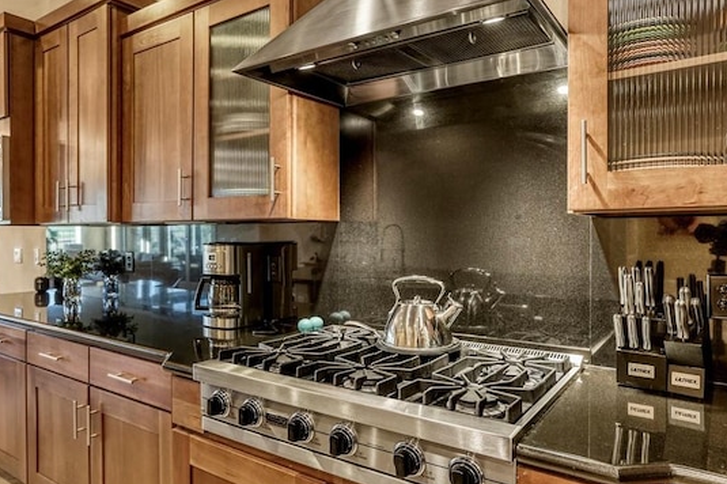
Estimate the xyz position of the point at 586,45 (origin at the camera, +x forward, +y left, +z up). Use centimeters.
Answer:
(129, -55, 48)

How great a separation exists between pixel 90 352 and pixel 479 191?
1.54 metres

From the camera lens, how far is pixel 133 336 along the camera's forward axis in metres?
1.84

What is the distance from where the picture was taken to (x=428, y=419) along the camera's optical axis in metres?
1.06

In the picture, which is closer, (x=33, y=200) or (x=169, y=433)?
(x=169, y=433)

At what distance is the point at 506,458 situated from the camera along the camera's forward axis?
0.98m

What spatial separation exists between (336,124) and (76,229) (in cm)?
198

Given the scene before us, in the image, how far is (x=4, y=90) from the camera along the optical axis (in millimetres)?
2609

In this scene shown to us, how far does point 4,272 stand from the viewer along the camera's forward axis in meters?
3.74

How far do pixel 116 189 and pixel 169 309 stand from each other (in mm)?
608

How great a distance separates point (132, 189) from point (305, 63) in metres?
1.16

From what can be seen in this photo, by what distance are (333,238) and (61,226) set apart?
2.03 m

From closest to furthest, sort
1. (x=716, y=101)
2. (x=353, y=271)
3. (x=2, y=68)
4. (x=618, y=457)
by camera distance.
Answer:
(x=618, y=457), (x=716, y=101), (x=353, y=271), (x=2, y=68)

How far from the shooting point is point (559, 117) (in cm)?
160

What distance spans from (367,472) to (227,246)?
3.58 feet

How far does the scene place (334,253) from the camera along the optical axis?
207 cm

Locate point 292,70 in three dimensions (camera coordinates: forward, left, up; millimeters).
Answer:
(1642, 229, 555)

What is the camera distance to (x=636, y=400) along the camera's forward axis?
1.25 metres

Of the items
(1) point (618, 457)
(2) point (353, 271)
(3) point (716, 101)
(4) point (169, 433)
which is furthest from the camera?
(2) point (353, 271)

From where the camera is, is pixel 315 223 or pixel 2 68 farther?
pixel 2 68

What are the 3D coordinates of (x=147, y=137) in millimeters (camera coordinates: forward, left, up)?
(2177, 939, 452)

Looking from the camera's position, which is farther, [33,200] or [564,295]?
[33,200]

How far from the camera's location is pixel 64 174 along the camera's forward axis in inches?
99.1
